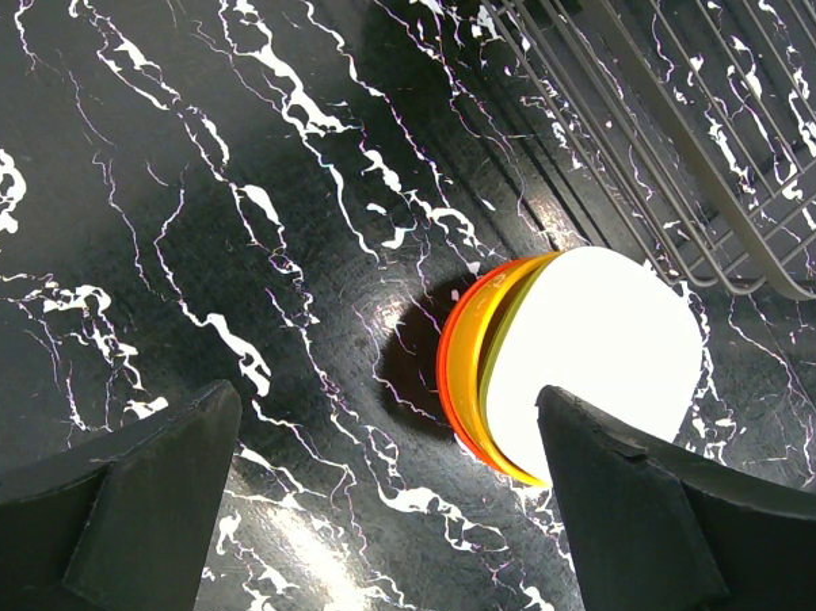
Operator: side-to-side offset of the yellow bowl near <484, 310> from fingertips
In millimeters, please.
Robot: right 39
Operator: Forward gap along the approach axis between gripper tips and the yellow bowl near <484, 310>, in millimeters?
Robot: 73
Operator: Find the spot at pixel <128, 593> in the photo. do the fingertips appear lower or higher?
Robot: higher
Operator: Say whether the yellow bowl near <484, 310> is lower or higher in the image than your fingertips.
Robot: higher
